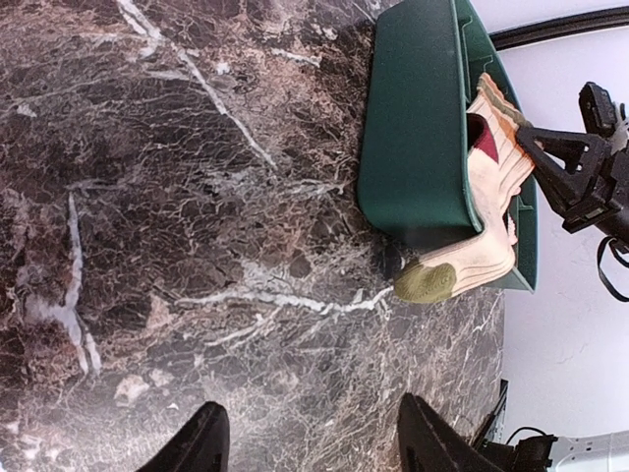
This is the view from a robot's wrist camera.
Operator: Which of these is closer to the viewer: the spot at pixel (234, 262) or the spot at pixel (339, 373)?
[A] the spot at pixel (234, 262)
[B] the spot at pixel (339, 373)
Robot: A
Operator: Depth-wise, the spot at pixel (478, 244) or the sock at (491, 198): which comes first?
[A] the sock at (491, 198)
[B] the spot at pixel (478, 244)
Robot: B
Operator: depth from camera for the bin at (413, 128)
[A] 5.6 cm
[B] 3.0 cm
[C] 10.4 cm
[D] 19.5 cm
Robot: D
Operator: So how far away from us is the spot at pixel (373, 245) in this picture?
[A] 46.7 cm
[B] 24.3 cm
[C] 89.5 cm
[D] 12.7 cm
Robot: B
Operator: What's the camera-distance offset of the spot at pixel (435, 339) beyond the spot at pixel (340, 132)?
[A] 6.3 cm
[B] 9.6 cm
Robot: B
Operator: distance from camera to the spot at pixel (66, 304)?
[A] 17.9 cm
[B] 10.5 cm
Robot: B
